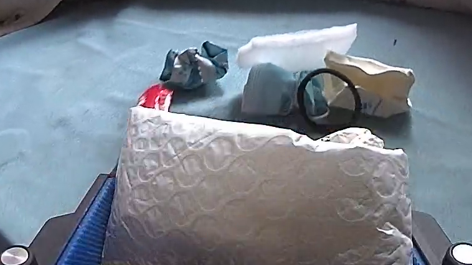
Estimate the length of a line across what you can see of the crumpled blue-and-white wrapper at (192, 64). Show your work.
Actual size ≈ 4.1 cm
Edge pixels: (189, 48), (198, 89)
Size in pixels = √((198 - 189)² + (89 - 48)²) = 42 px
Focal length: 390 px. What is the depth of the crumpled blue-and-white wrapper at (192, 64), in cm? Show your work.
Depth = focal length · actual size / size in pixels = 390 · 4.1 / 42 = 38.1 cm
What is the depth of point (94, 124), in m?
0.339
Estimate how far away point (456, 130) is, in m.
0.299
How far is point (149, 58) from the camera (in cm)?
43.8
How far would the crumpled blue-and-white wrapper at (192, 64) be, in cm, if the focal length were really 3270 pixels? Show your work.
Depth = focal length · actual size / size in pixels = 3270 · 4.1 / 42 = 319.2 cm
